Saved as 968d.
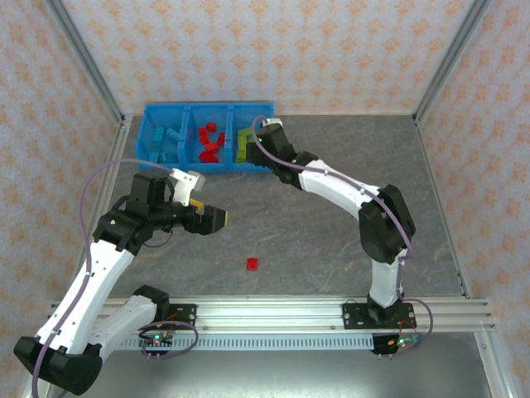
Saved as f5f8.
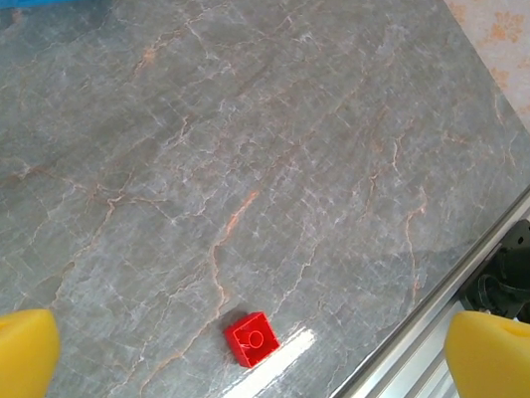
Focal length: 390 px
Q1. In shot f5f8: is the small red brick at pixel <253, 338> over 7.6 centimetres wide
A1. no

